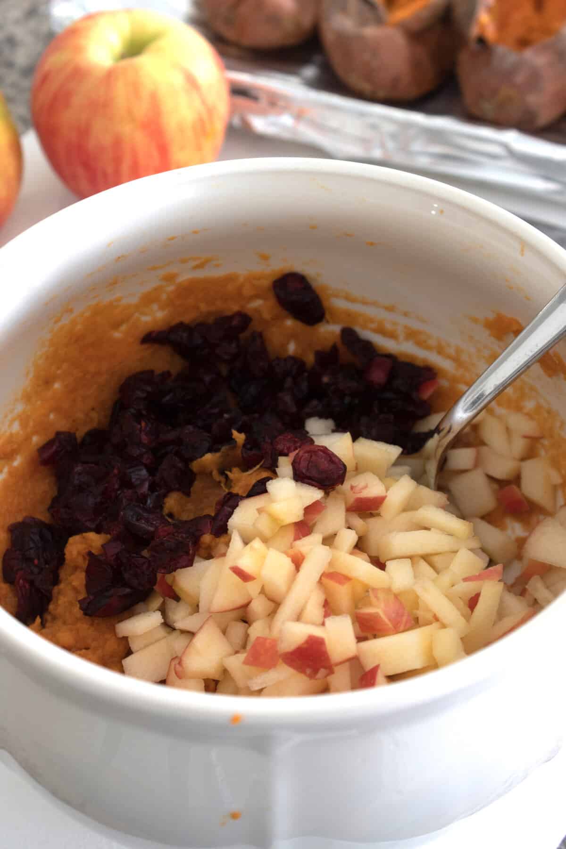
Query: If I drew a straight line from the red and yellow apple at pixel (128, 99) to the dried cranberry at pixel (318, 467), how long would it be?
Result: Looks like 15.8 cm.
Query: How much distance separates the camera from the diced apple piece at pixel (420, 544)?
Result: About 32.5 cm from the camera.
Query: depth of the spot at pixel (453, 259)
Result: The spot at pixel (453, 259) sits about 32.8 cm away.
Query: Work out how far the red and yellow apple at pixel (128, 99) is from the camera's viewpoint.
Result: Close to 41.5 cm.
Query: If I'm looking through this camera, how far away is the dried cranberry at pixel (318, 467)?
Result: It's 32.9 cm away.
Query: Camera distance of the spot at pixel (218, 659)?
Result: The spot at pixel (218, 659) sits about 30.2 cm away.
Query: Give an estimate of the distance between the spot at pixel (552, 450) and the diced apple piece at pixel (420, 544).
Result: Around 4.4 cm, point to point.
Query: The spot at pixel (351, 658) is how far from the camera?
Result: Estimated at 29.1 cm.
